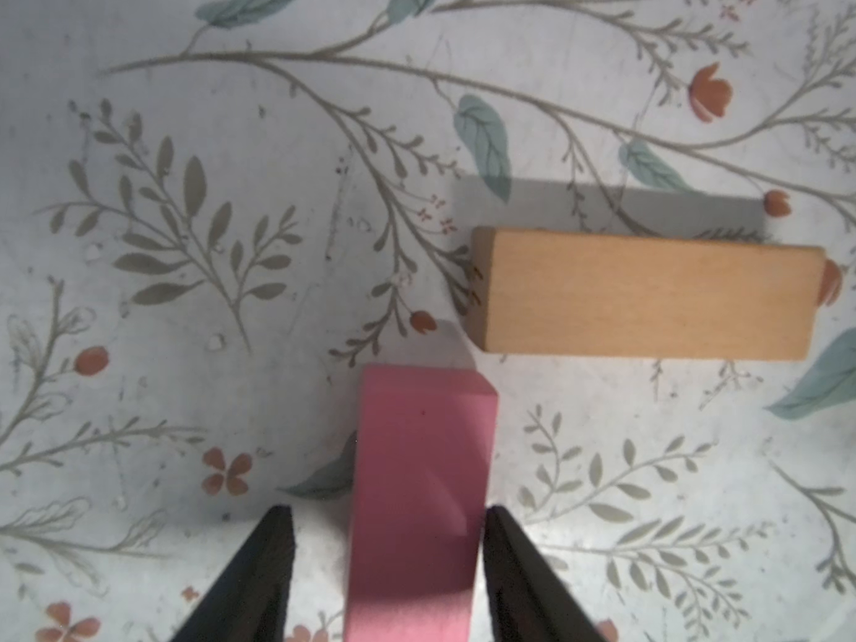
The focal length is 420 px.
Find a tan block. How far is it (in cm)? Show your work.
Location: (647, 295)
Endpoints: (646, 358), (654, 238)
Apparent size = √((654 − 646)² + (358 − 238)²) = 120 px
Real size ≈ 2.4 cm
Depth = focal length × real size / apparent size = 420 × 2.4 / 120 = 8.4 cm
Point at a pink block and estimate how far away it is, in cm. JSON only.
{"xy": [418, 467], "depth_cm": 8.5}
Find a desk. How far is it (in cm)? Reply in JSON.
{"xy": [49, 305], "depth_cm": 9.0}
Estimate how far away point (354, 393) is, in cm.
9.9
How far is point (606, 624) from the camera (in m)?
0.114
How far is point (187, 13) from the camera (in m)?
0.084
